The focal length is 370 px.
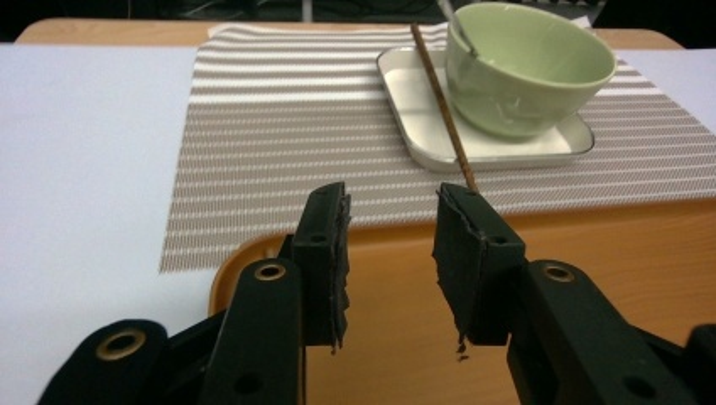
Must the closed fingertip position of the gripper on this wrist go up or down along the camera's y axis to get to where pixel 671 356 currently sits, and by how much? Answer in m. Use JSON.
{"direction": "down", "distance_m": 0.018}

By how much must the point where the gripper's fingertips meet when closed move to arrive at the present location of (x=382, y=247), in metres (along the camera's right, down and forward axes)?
(0.004, 0.018, 0.098)

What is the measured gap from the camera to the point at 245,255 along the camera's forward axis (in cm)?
19.1

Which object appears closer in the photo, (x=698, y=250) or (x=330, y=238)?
(x=330, y=238)

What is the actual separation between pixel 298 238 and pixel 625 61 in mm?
484

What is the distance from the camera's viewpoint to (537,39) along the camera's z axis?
0.998ft

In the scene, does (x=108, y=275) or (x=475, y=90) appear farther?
(x=475, y=90)

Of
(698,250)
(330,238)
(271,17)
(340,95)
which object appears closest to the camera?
(330,238)

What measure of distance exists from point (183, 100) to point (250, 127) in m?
0.064

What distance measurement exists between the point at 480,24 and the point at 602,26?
1.340 metres

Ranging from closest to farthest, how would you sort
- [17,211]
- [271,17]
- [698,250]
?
[17,211], [698,250], [271,17]

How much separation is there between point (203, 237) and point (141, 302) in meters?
0.046

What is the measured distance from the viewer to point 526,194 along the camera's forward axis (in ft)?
0.833

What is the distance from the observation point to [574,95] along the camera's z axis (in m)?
0.231

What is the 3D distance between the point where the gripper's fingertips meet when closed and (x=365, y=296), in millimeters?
88

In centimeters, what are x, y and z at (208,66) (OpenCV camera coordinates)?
(-13.2, -12.0, 32.1)

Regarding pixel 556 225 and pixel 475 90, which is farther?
pixel 475 90

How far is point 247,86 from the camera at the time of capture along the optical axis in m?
0.307

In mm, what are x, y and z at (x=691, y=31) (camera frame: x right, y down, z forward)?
(1001, -517, 1097)

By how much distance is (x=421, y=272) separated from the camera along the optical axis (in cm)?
20.3

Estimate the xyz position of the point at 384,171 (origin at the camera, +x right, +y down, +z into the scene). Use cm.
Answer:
(1.8, -2.2, 25.7)

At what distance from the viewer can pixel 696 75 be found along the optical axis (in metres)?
0.402

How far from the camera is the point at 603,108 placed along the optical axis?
33.8 cm

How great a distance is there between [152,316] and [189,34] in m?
0.326

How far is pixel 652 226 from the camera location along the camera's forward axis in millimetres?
243

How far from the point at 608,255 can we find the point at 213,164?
259 millimetres

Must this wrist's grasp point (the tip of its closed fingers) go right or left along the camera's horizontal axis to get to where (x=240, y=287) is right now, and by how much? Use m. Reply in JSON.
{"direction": "left", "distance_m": 0.031}
